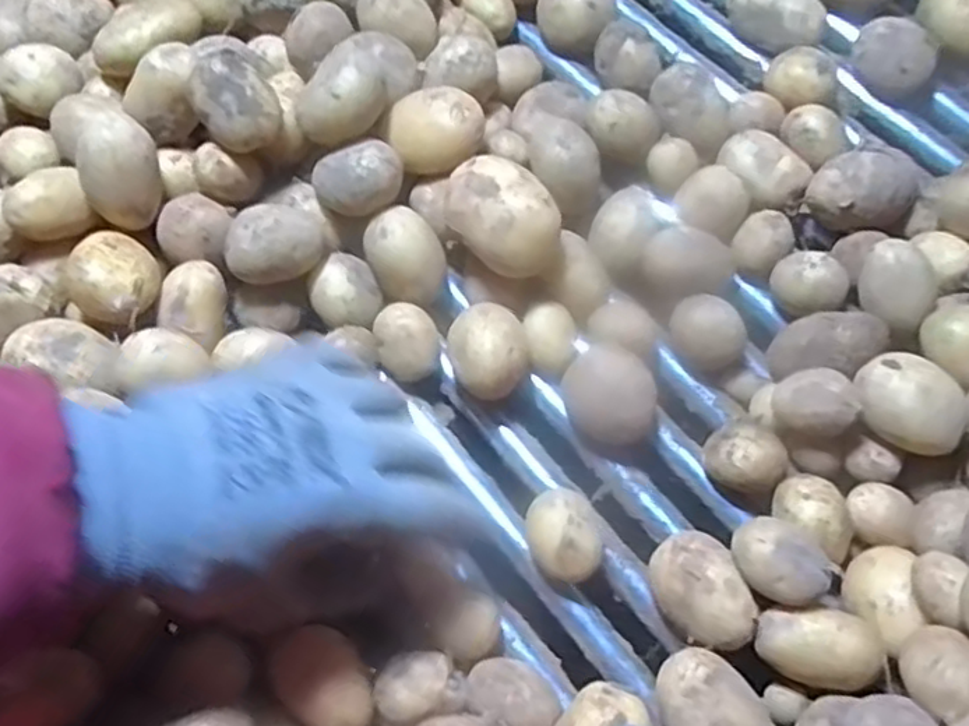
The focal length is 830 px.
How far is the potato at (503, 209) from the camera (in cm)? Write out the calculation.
Endpoints: (504, 157), (504, 276)
Real size ≈ 6.0 cm
Size in the image = 276 − 157 = 119 px
Distance = focal length × real size / size in the image = 830 × 6.0 / 119 = 41.8 cm
